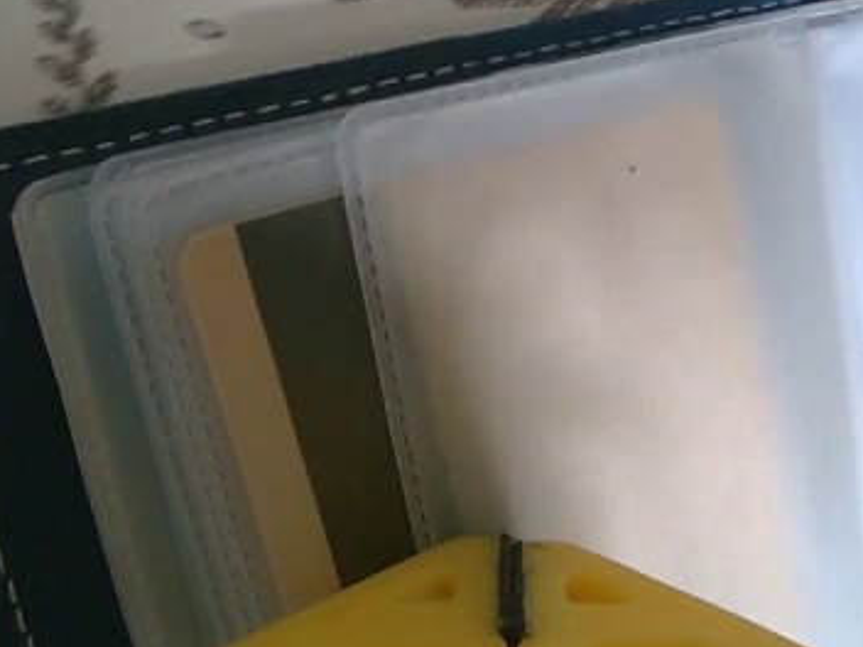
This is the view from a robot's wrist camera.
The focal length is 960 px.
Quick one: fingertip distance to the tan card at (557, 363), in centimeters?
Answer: 2.3
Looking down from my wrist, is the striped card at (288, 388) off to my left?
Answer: yes
